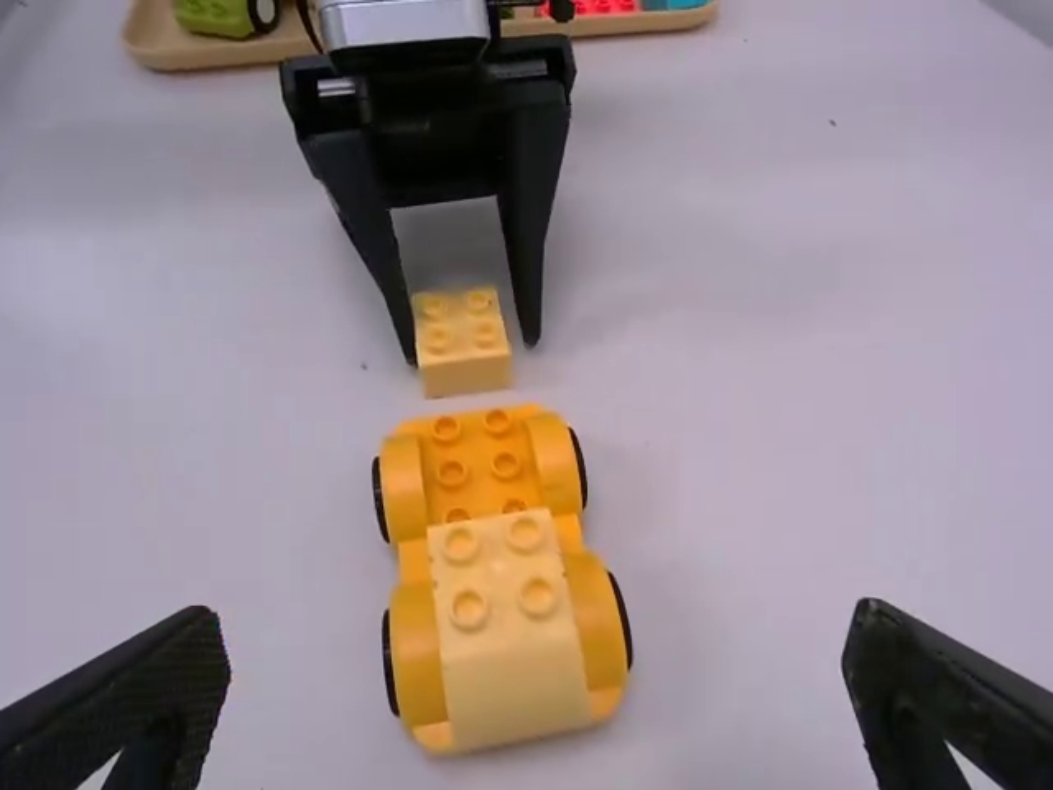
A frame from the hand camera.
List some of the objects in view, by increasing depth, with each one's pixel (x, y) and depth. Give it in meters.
yellow toy car: [500, 626]; 0.146 m
wooden tray: [152, 35]; 0.400 m

